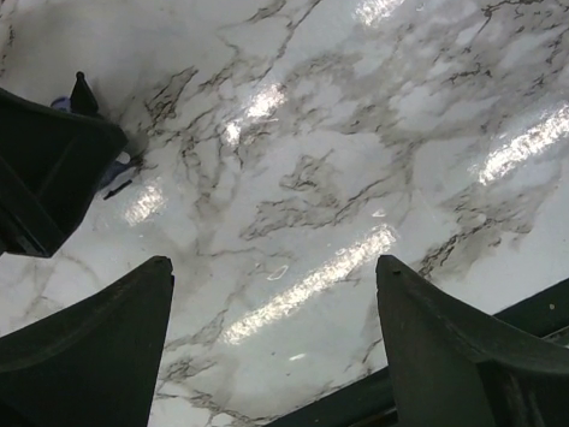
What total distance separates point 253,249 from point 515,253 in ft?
0.480

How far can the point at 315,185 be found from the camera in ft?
0.869

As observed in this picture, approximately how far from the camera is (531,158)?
0.233m

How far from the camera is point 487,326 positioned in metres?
0.089

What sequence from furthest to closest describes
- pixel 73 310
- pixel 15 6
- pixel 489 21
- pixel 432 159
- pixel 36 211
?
pixel 15 6, pixel 432 159, pixel 489 21, pixel 36 211, pixel 73 310

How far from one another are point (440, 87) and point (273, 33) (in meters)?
0.091

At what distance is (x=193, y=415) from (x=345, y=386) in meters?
0.114

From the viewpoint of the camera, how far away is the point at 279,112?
0.846ft

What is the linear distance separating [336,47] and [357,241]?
106 mm

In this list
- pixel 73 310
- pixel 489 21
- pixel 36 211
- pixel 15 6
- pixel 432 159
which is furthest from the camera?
pixel 15 6

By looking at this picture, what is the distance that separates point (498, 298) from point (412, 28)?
0.497ft

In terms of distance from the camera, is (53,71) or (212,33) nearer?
(212,33)

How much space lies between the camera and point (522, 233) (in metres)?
0.245

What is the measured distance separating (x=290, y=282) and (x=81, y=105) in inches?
6.16

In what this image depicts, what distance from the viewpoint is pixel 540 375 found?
2.08 inches

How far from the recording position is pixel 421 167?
248mm

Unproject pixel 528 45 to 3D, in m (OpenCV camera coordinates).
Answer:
(0.116, -0.080, 0.219)

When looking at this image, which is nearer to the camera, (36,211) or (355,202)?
(36,211)

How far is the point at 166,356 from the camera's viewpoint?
0.325 m

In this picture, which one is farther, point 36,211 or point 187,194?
point 187,194

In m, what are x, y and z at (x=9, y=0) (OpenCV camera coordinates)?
(-0.164, -0.126, 0.278)

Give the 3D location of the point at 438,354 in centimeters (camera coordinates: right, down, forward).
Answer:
(2.9, 2.6, 8.8)

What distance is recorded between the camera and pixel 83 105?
10.33 inches
